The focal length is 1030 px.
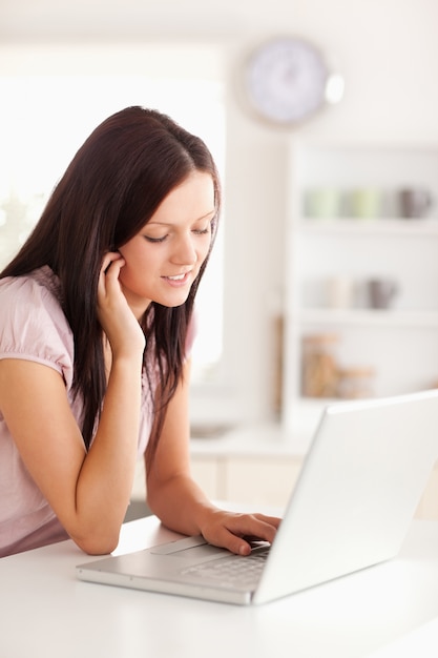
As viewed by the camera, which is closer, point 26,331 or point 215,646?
point 215,646

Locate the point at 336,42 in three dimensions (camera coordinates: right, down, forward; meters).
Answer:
(0.45, -1.10, 3.94)

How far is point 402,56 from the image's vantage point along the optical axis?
3922 mm

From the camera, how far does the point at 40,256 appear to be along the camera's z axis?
1.73 metres

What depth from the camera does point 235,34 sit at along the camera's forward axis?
3986 mm

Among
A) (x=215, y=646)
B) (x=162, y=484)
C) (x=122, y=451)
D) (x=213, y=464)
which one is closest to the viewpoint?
(x=215, y=646)

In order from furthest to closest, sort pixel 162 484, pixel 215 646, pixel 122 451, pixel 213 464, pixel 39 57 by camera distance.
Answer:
1. pixel 39 57
2. pixel 213 464
3. pixel 162 484
4. pixel 122 451
5. pixel 215 646

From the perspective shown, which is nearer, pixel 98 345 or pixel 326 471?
pixel 326 471

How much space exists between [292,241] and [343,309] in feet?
1.11

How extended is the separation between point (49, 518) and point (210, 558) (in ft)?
1.27

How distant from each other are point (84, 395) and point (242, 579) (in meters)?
0.52

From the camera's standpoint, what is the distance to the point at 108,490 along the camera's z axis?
1.52 m

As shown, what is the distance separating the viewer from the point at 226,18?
3.99 metres

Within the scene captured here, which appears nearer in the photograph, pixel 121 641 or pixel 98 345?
pixel 121 641

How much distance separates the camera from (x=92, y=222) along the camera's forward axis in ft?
5.40

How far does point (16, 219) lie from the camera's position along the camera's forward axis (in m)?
4.18

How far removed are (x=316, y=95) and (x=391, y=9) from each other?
0.43 m

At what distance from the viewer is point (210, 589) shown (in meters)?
1.24

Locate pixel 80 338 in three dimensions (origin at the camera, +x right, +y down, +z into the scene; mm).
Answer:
(-225, 16, 1666)

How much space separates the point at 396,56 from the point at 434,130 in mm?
320

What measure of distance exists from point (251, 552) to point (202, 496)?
0.92 feet

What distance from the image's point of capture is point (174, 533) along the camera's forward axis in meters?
1.67

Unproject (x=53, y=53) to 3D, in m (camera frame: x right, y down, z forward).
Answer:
(-0.66, -1.09, 4.06)
